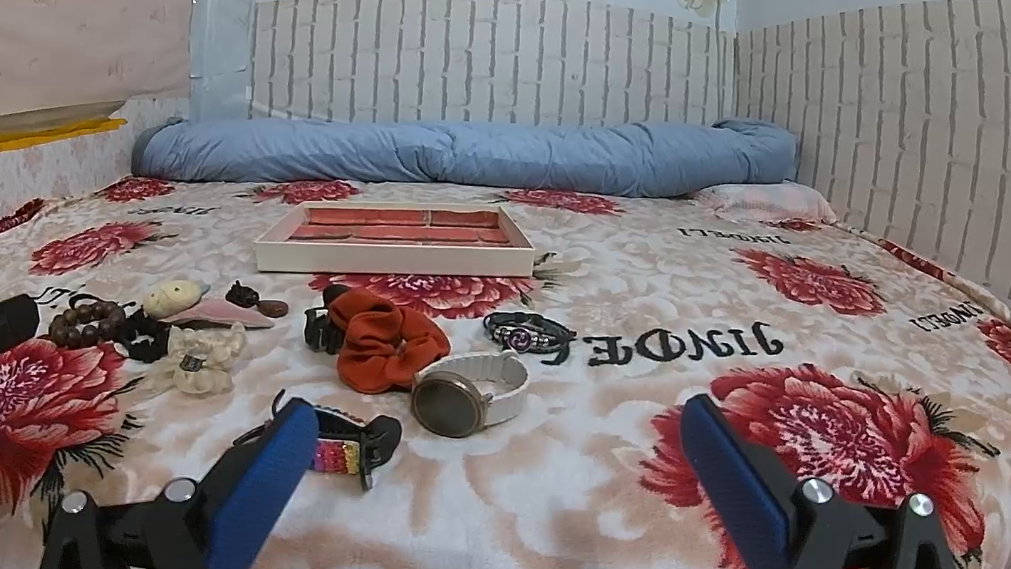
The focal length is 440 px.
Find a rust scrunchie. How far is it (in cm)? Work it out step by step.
Location: (389, 345)
Opposite edges: (385, 297), (397, 391)
Apparent size = sqrt((397 - 385)^2 + (391 - 297)^2) = 95 px
Actual size ≈ 6.2 cm
Depth = focal length * actual size / apparent size = 440 * 6.2 / 95 = 28.7 cm
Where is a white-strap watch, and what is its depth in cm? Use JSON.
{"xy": [469, 395], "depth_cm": 24.1}
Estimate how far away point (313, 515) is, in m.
0.168
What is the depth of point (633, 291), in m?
0.488
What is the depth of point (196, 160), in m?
1.010
